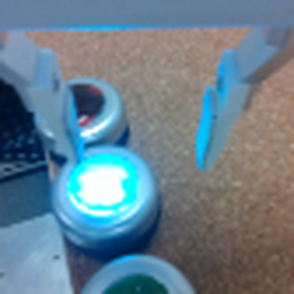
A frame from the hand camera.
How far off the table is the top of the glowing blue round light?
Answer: About 4.6 cm
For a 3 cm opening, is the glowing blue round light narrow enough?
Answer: No
